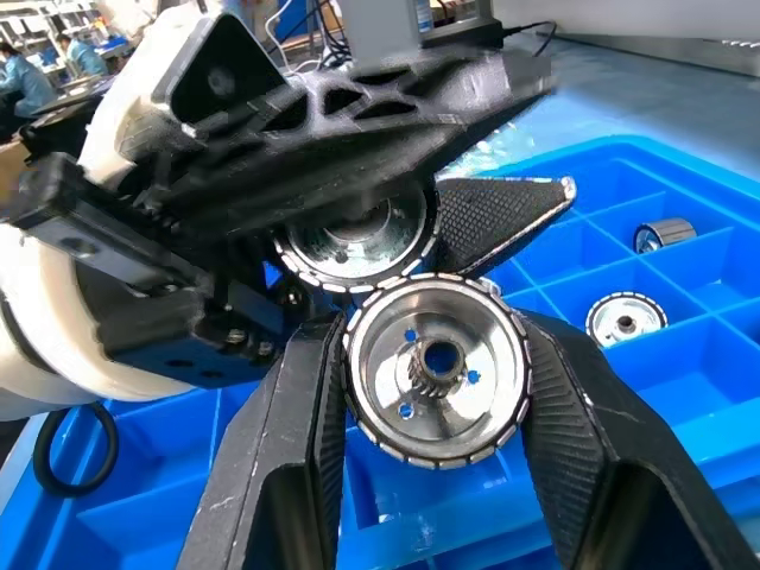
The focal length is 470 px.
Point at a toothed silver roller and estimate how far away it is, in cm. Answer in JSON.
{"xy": [439, 391], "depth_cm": 8.3}
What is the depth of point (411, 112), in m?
0.074
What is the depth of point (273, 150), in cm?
7.7
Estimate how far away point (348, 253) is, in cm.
10.6
